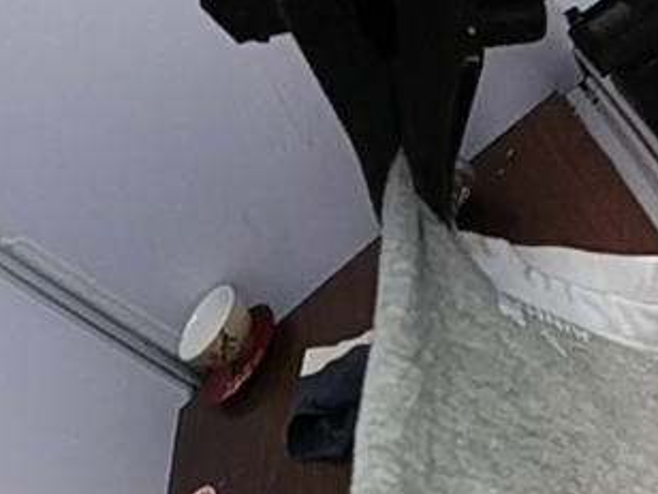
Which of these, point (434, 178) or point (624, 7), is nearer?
point (434, 178)

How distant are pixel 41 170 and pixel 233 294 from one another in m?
0.311

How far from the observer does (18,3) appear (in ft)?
2.540

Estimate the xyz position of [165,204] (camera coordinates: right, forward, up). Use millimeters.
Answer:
(-217, 944, 60)

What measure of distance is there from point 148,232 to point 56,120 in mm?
201

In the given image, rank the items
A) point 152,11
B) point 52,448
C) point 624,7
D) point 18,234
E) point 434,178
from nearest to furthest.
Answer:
point 434,178 < point 624,7 < point 152,11 < point 52,448 < point 18,234

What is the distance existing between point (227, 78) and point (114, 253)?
1.029 feet

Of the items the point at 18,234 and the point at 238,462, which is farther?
the point at 18,234

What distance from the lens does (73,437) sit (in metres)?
0.878

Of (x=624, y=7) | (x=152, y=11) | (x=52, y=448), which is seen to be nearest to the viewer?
(x=624, y=7)

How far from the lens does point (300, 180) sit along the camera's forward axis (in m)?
0.923

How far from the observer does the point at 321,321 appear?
0.873 meters

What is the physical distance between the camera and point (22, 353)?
0.908 meters

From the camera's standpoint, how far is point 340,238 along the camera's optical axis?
975 millimetres

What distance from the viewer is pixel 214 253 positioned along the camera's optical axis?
99.0 centimetres

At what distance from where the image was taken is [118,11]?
78.8cm

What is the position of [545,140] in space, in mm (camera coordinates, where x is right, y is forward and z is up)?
(229, 741, 118)

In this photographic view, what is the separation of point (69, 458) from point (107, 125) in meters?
0.424

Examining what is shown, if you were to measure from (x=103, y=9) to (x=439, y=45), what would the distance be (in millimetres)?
712

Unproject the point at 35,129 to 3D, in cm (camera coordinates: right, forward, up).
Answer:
(-37.7, 87.4, 16.0)

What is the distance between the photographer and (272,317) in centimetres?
96.5

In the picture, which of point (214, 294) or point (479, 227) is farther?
point (214, 294)

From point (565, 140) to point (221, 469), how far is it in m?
0.555
